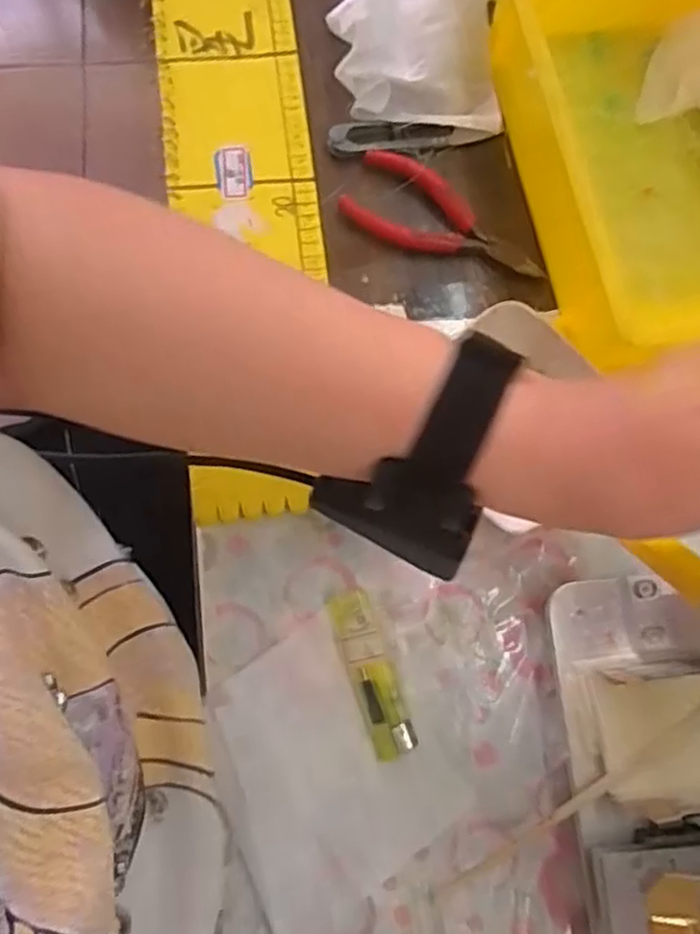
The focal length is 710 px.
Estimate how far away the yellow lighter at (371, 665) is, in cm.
33.7
